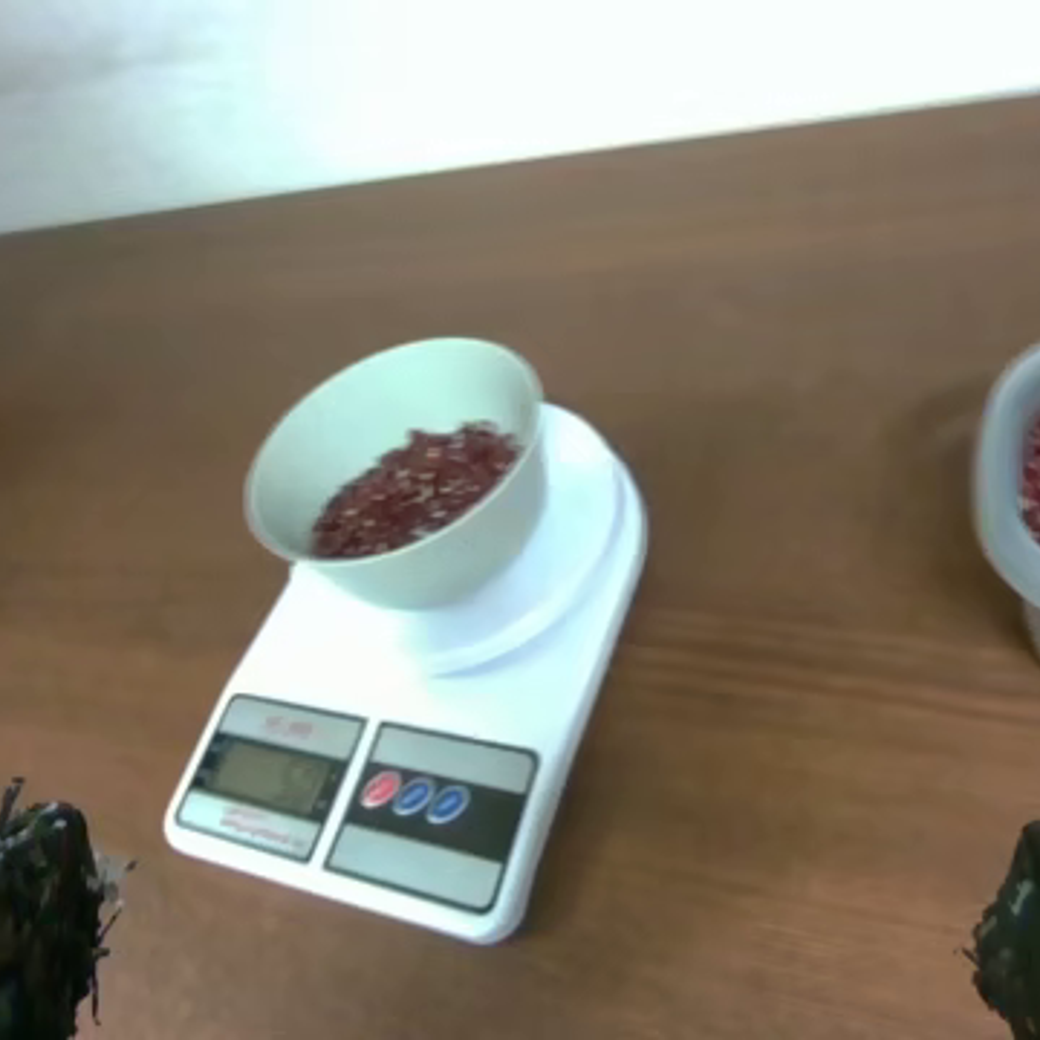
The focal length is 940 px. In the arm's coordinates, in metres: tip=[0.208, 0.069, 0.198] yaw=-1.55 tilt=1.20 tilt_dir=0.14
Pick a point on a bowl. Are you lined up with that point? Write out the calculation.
Bowl: at (434, 385)
Where the gripper would land if it went straight down: below the image
Error right in the image ~ -0.100 m
Error up in the image ~ 0.277 m
Image right, in the arm's axes = (cos(yaw), sin(yaw)) = (cos(-1.55), sin(-1.55)) = (0.021, -1.000)
Image up, in the arm's axes = (-sin(yaw), cos(yaw)) = (1.000, 0.021)
Move = error right * image right + error up * image up = -0.100 * (0.021, -1.000) + 0.277 * (1.000, 0.021) = (0.275, 0.106) m
New position = tip + move = (0.208, 0.069) + (0.275, 0.106) = (0.483, 0.175) m
Distance to move = sqrt(0.275**2 + 0.106**2) = 0.295 m
Lined up (within 0.02 m)? 0.295 >= 0.02, so no
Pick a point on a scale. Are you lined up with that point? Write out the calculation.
Scale: at (371, 790)
Where the gripper would land if it went straight down: below the image
Error right in the image ~ -0.130 m
Error up in the image ~ 0.119 m
Image right, in the arm's axes = (cos(yaw), sin(yaw)) = (cos(-1.55), sin(-1.55)) = (0.021, -1.000)
Image up, in the arm's axes = (-sin(yaw), cos(yaw)) = (1.000, 0.021)
Move = error right * image right + error up * image up = -0.130 * (0.021, -1.000) + 0.119 * (1.000, 0.021) = (0.116, 0.132) m
New position = tip + move = (0.208, 0.069) + (0.116, 0.132) = (0.324, 0.201) m
Distance to move = sqrt(0.116**2 + 0.132**2) = 0.176 m
Lined up (within 0.02 m)? 0.176 >= 0.02, so no
